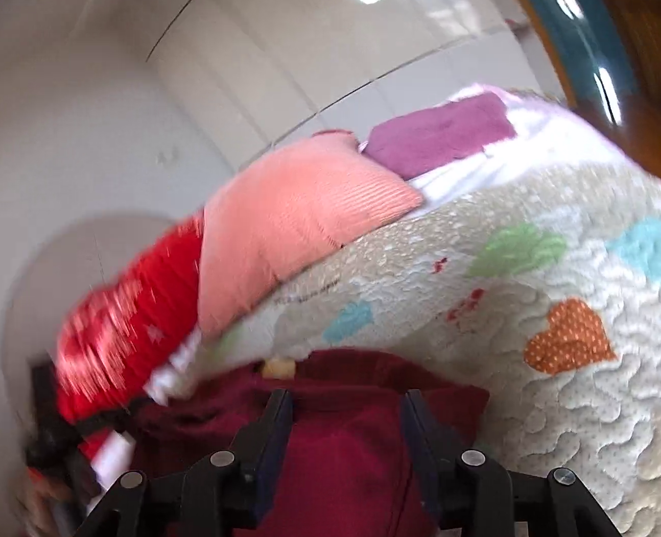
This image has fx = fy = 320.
Which is the closer of the two, pixel x=427, y=249 or pixel x=535, y=296? Pixel x=535, y=296
Which is the closer of the two, pixel x=485, y=260 or pixel x=239, y=166? Pixel x=485, y=260
Which is the closer of the two, pixel x=477, y=138 or pixel x=340, y=84? Pixel x=477, y=138
Estimate the distance from the camera to pixel x=137, y=232. In mm, please. 1561 mm
